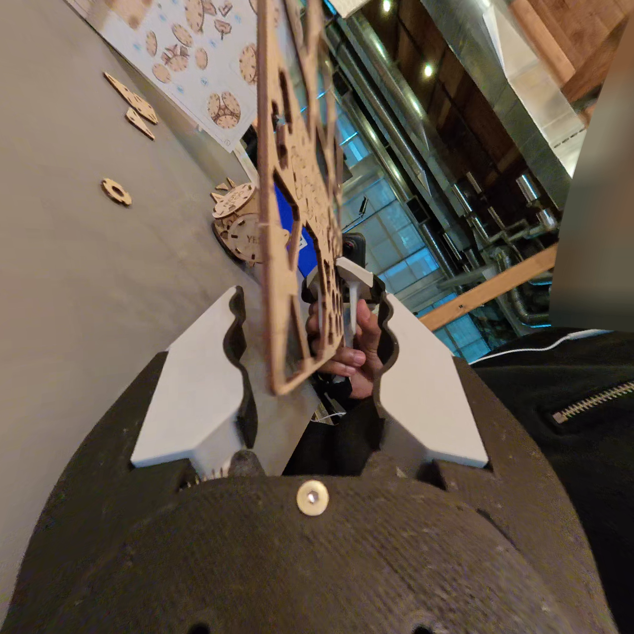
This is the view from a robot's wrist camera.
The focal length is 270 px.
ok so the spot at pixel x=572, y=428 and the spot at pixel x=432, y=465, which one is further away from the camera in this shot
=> The spot at pixel x=572, y=428.
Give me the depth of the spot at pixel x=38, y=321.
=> Around 0.095 m.
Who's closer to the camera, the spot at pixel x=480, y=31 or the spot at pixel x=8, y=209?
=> The spot at pixel x=8, y=209.
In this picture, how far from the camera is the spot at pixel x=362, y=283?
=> Around 0.227 m.
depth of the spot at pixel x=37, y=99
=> Around 0.153 m.
